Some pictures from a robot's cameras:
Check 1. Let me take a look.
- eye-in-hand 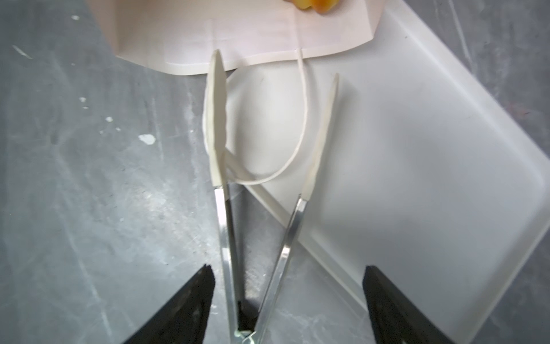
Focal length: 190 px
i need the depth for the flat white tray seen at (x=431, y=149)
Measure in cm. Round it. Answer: 19 centimetres.
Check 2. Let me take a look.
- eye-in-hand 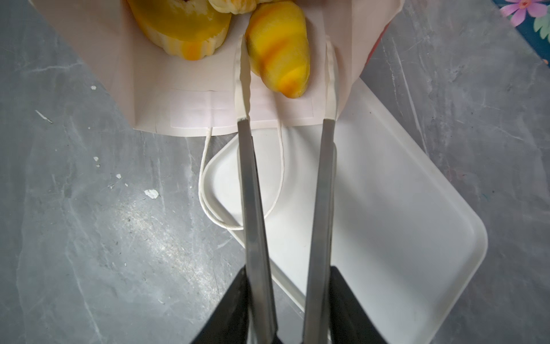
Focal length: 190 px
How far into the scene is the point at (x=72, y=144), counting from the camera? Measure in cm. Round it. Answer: 19 centimetres.
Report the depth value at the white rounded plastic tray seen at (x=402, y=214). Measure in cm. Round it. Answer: 24 centimetres.
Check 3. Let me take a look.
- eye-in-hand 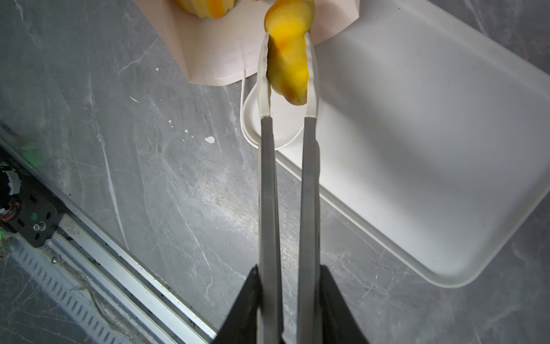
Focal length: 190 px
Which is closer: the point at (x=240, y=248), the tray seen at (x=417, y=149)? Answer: The tray seen at (x=417, y=149).
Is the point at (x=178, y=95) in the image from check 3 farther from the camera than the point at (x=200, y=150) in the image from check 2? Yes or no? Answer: Yes.
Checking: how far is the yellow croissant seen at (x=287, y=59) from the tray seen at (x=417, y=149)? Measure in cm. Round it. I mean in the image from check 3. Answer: 17 centimetres.
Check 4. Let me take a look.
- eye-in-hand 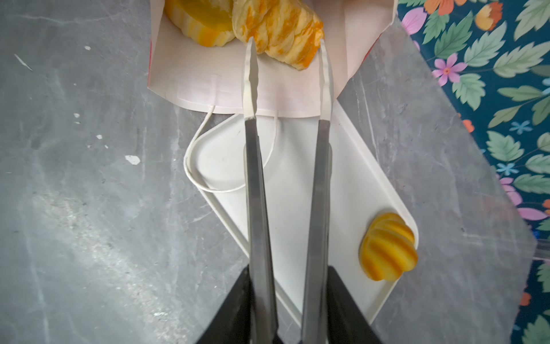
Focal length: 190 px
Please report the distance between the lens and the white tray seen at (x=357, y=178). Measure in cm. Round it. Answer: 29 centimetres.
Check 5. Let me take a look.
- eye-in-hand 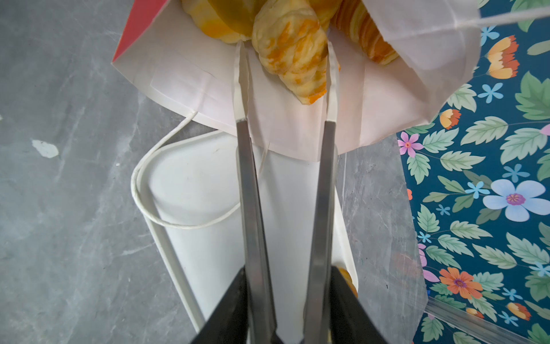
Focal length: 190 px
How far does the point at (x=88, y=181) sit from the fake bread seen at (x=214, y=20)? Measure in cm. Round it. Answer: 15 centimetres.
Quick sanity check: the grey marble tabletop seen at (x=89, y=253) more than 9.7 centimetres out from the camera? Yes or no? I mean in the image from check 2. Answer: Yes.
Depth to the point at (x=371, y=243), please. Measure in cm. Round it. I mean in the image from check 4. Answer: 26 centimetres.
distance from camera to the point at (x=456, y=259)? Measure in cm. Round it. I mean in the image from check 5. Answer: 50 centimetres.
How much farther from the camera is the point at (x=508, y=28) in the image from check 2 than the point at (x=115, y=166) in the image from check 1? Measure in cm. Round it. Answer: 13 centimetres.
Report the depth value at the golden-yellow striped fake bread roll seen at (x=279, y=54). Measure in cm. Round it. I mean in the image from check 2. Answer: 17 centimetres.
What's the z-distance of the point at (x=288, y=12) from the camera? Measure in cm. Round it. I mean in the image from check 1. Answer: 18 centimetres.
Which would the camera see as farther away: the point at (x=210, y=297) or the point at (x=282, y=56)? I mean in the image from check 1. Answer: The point at (x=282, y=56).
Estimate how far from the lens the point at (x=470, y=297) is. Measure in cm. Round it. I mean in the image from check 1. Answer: 19 centimetres.
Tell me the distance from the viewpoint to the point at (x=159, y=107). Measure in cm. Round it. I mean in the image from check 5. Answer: 17 centimetres.
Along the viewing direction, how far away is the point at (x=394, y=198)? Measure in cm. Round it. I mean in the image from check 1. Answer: 18 centimetres.
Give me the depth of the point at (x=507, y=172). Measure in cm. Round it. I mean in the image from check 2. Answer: 27 centimetres.
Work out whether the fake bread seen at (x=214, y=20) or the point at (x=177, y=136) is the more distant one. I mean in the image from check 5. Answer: The point at (x=177, y=136).
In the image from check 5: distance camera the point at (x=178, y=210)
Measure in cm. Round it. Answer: 17 centimetres.
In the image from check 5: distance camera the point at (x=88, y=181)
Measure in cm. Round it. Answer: 14 centimetres.
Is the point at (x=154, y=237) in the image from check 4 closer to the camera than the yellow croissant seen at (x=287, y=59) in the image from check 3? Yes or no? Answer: No.
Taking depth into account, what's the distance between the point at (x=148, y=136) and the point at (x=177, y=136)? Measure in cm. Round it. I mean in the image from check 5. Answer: 2 centimetres.
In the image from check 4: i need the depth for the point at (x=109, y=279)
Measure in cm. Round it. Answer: 18 centimetres.
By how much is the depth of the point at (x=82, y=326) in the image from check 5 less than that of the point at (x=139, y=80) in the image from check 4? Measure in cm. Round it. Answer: 7 centimetres.
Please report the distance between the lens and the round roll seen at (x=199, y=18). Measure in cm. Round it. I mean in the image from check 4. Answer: 20 centimetres.
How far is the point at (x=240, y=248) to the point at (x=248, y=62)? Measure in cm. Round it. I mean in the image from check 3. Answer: 22 centimetres.
